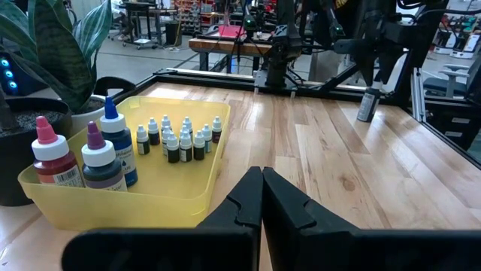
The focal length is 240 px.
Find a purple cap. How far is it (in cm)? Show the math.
Pixel: (95, 143)
Edge pixels: (88, 126), (98, 148)
Size in pixels = √((98 − 88)² + (148 − 126)²) = 24 px
Real size ≈ 2.2 cm
Depth = focal length × real size / size in pixels = 240 × 2.2 / 24 = 22.0 cm
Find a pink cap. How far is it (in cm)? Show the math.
Pixel: (46, 134)
Edge pixels: (44, 117), (48, 143)
Size in pixels = √((48 − 44)² + (143 − 117)²) = 26 px
Real size ≈ 2.5 cm
Depth = focal length × real size / size in pixels = 240 × 2.5 / 26 = 23.1 cm
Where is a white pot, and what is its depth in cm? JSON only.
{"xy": [80, 120], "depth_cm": 34.1}
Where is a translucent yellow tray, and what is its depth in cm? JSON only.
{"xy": [166, 202], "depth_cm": 21.7}
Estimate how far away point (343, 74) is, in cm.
68.5
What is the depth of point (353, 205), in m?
0.322
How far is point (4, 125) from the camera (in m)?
0.290
